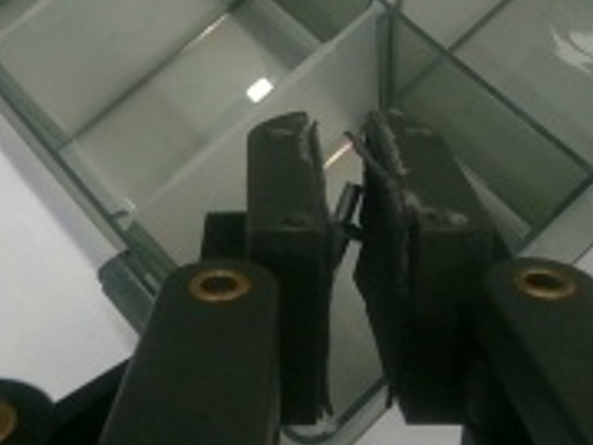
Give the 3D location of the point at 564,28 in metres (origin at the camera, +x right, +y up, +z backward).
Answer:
(0.064, 0.047, -0.170)

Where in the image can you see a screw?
[347, 196]

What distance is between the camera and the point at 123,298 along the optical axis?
0.423 feet

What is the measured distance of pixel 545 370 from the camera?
6.4 cm

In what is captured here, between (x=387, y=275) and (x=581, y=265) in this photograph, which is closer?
(x=387, y=275)

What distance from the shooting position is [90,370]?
0.156 metres

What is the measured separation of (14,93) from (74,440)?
3.68 inches

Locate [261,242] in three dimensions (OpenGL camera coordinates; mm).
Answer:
(-4, -2, -79)

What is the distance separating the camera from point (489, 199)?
157 mm

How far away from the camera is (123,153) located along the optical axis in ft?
0.567

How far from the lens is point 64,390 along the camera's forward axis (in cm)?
15.5

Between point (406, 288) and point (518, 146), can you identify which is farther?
point (518, 146)

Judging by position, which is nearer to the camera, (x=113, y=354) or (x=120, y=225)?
(x=120, y=225)

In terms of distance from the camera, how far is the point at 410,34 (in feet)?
0.425

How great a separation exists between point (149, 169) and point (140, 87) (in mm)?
22

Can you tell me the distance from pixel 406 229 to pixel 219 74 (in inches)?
4.23

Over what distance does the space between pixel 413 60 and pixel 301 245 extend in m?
0.071

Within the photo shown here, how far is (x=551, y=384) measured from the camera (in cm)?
6.2
